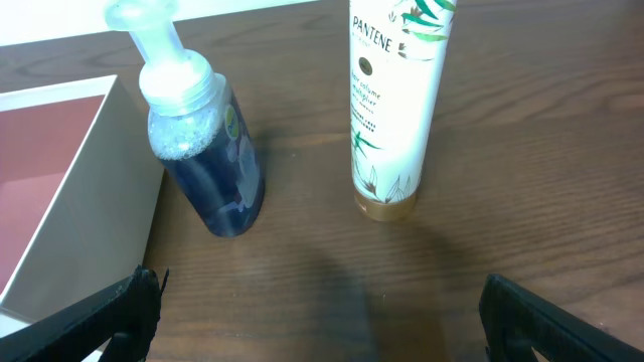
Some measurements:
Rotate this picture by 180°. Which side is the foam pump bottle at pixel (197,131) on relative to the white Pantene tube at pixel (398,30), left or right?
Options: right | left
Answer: right
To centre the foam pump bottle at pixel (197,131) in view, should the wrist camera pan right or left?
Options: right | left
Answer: left
